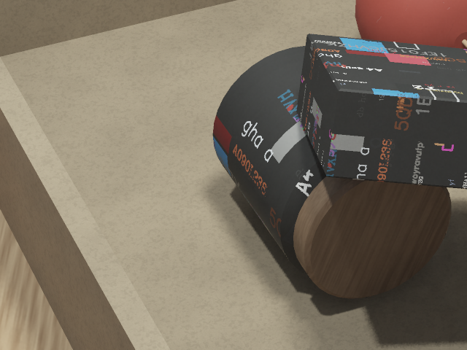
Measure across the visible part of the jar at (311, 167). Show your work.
Physical size ≈ 11.8 cm
Opposite edges: (231, 87), (416, 272)
Size in pixels = √((416 - 231)² + (272 - 87)²) = 262 px
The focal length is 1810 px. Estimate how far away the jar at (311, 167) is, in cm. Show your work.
Depth = focal length × physical size / size in pixels = 1810 × 11.8 / 262 = 81.5 cm
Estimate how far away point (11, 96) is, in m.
0.804
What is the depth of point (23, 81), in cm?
94.2
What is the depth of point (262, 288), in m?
0.807
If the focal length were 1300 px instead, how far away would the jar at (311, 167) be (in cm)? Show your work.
Depth = focal length × physical size / size in pixels = 1300 × 11.8 / 262 = 58.5 cm
